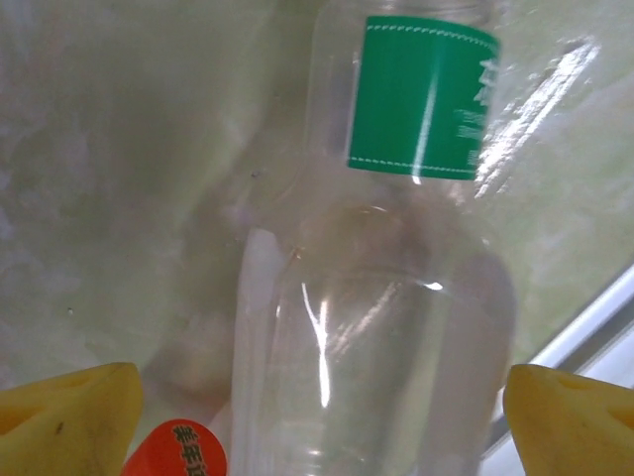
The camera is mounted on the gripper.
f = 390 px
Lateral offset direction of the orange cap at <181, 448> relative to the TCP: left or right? left
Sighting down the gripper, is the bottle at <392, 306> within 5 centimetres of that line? Yes.
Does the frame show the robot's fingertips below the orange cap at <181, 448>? No.
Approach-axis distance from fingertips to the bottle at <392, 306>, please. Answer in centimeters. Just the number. 3.9
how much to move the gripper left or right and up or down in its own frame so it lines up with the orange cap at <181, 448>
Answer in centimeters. left: 4.5, then down: 4.8
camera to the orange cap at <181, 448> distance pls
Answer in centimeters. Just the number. 12.5
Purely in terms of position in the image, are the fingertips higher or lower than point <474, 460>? Higher.
